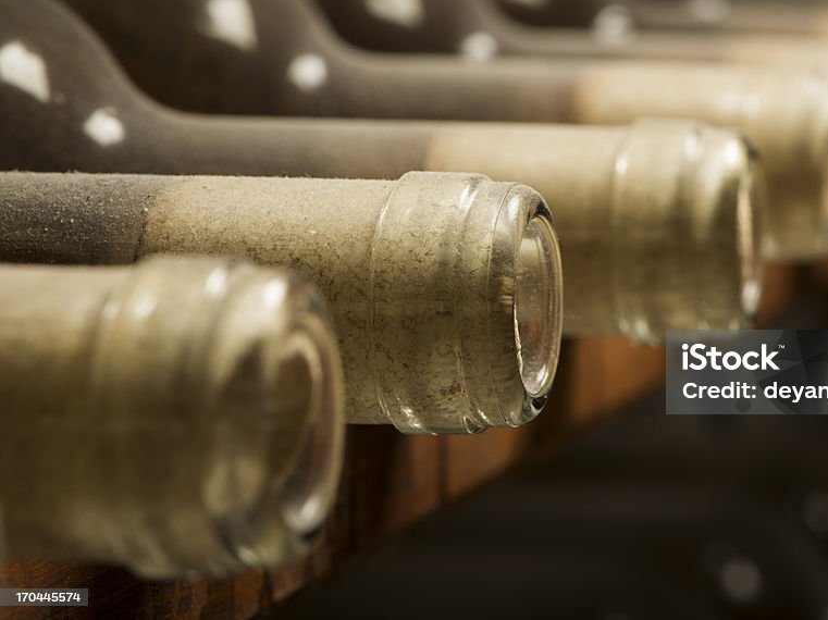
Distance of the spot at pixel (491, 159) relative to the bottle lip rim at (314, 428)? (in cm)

About 7.9 cm.

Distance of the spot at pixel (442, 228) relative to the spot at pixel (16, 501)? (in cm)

About 5.4 cm.

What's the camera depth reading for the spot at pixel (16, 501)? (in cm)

About 23.6 cm.

